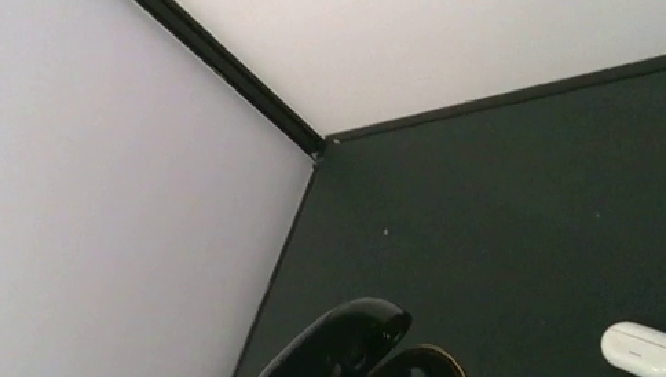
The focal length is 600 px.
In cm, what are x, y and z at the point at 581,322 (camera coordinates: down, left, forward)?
(12.4, -22.8, 56.3)

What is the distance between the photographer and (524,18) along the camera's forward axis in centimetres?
70.8

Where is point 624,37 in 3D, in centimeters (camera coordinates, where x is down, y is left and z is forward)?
(-16.5, -31.8, 69.0)

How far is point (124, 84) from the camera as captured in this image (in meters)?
0.83

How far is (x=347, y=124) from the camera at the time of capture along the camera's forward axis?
100.1 cm

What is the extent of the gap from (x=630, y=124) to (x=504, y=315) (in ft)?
0.80

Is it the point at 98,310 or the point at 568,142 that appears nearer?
the point at 568,142

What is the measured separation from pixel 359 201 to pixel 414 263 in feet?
0.55

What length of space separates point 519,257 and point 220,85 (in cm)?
54.4

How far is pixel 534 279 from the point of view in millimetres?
620

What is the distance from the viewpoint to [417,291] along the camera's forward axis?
71.0 cm

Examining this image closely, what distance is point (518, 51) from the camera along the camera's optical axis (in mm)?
754

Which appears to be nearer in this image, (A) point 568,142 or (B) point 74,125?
(A) point 568,142

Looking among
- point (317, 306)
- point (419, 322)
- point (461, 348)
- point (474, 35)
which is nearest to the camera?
point (461, 348)

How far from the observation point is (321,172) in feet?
3.21

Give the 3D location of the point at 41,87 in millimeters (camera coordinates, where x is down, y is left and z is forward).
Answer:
(-130, 374, 742)

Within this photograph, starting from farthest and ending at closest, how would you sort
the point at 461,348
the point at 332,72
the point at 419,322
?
the point at 332,72 > the point at 419,322 > the point at 461,348

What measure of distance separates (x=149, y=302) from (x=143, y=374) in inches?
3.99

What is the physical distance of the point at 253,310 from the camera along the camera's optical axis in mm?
956

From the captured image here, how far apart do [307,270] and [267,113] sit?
0.29 m

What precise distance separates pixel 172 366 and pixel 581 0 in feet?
2.29

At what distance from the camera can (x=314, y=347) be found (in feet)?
0.49

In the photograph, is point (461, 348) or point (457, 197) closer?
point (461, 348)
